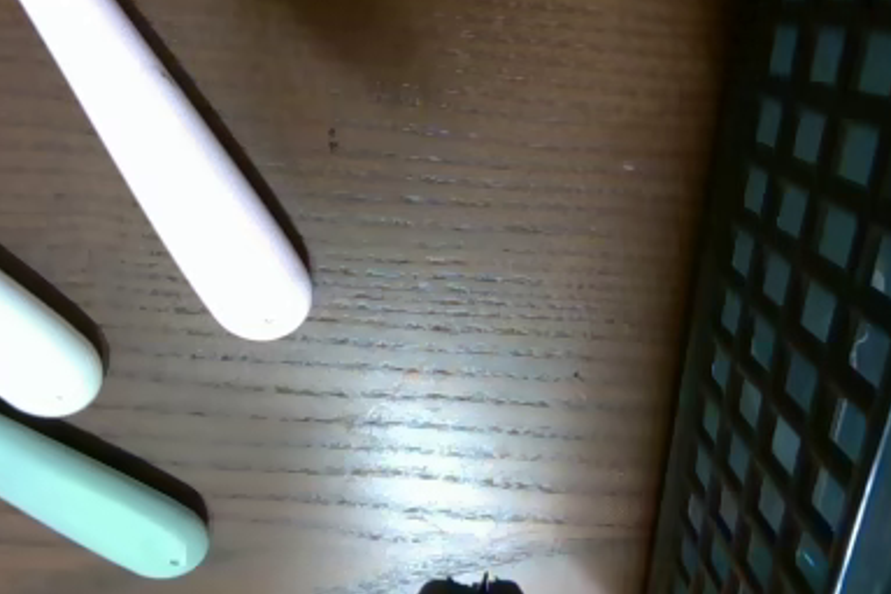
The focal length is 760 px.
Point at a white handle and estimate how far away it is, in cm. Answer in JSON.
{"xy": [231, 248], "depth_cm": 15.3}
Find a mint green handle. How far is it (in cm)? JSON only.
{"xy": [87, 501], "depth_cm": 17.0}
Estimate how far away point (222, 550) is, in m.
0.188
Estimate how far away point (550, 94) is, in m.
0.152
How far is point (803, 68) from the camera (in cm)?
11.2
